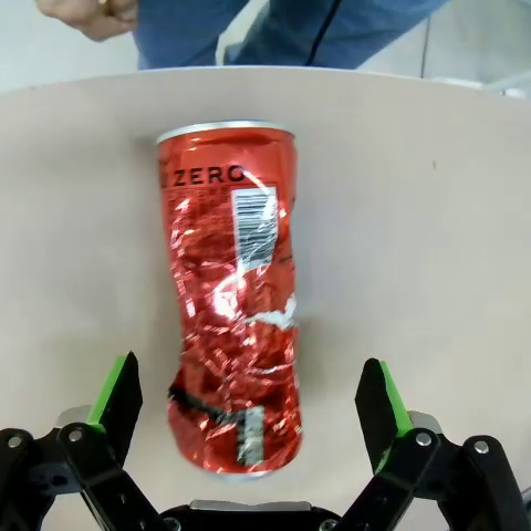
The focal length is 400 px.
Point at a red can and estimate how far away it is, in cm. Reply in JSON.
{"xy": [227, 172], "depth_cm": 11.9}
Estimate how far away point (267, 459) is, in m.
0.130
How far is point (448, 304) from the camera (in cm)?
18.6
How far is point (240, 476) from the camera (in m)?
0.132
